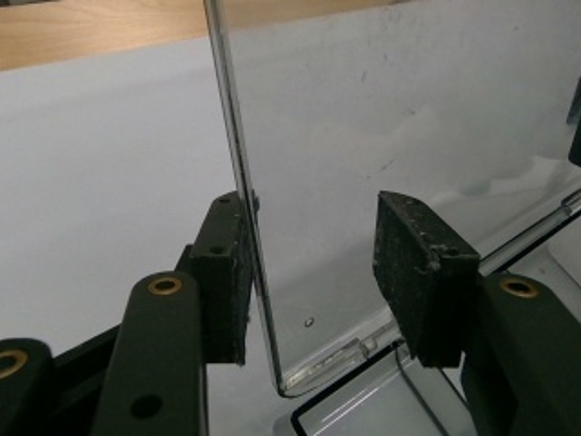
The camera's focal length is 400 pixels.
Prompt: Give me the direct distance from pixel <196, 142> to pixel <220, 402>. Measure in centimeters.
Response: 12.8 cm

Prompt: Not the pixel distance, the real one: how far is pixel <532, 400> from pixel <351, 398> (centimeters)?
Response: 11.9 cm

Prompt: From where the camera stands, is pixel <108, 129> or pixel <351, 398> closer?
Response: Pixel <351, 398>

Prompt: Which object lies further away from the lens, pixel <220, 402> or pixel <147, 84>?
Response: Pixel <147, 84>

Prompt: For this image, is pixel <146, 37> less than 10 cm away from the camera? Return a boolean.
Response: False

Prompt: How far from pixel <146, 37> is pixel <147, 84> (centimeters)?
Response: 7.3 cm

